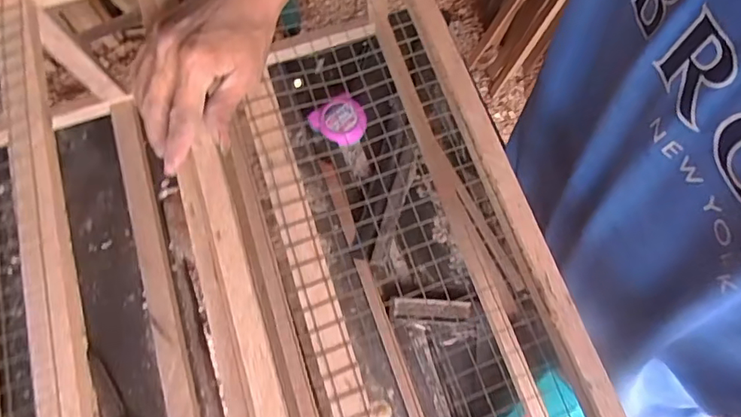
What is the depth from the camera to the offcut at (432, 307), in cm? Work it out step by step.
Edge pixels: (392, 307), (472, 312)
Real span parallel to the image plane ≈ 9.7 cm
Apparent span = √((472 − 392)² + (312 − 307)²) = 80 px
Focal length ≈ 520 px
Depth = focal length × real span ÷ apparent span = 520 × 9.7 ÷ 80 = 63.0 cm
